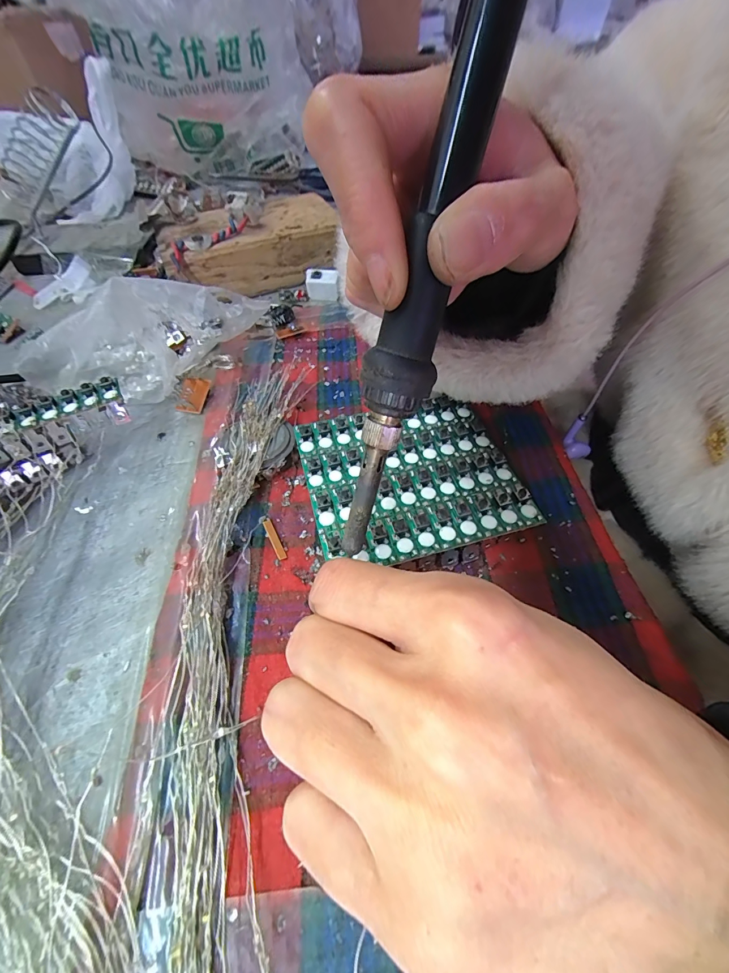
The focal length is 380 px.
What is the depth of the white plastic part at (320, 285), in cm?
30.3
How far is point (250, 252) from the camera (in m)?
0.297
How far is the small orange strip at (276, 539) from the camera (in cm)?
17.6
